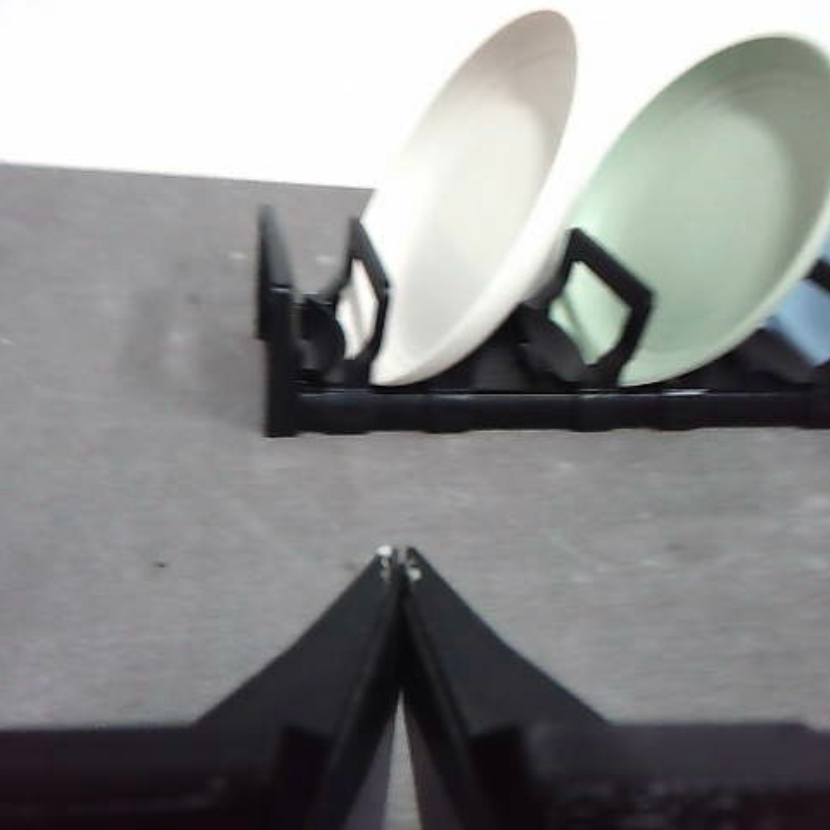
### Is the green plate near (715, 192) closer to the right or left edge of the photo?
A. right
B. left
A

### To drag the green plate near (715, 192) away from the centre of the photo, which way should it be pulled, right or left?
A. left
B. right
B

